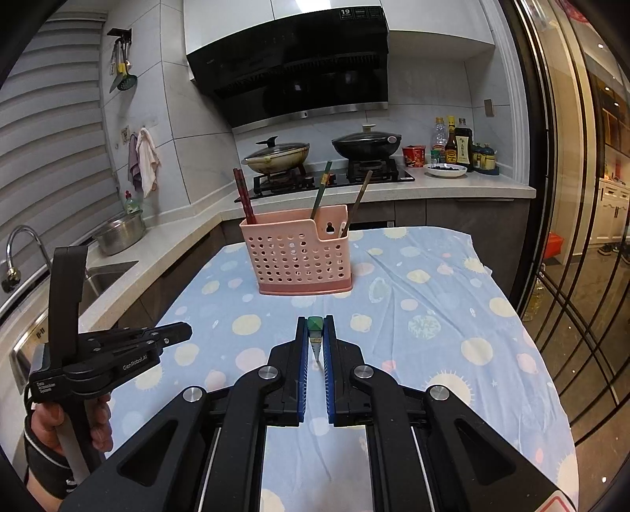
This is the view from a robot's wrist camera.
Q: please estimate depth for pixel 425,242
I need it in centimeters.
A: roughly 55.5 cm
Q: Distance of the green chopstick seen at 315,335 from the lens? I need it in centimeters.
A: roughly 12.2 cm
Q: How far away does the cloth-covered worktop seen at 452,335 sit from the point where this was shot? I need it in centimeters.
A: roughly 30.8 cm
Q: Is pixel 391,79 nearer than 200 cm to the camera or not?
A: yes
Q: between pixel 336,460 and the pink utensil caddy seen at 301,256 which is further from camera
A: the pink utensil caddy seen at 301,256
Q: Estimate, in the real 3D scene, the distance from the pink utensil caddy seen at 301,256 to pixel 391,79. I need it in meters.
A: roughly 1.250 m
